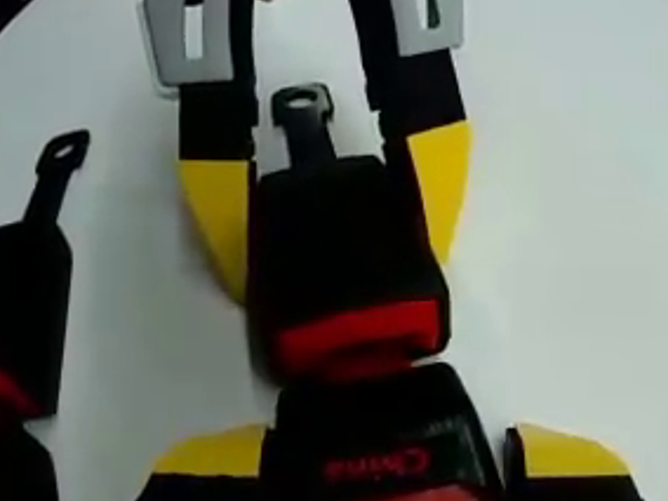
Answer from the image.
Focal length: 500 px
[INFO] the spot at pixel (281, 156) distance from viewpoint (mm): 206
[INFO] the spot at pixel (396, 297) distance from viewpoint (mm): 124
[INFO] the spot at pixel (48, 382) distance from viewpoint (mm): 136
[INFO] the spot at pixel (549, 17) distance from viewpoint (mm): 283
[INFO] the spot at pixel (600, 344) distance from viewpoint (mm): 141
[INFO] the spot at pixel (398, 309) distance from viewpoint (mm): 123
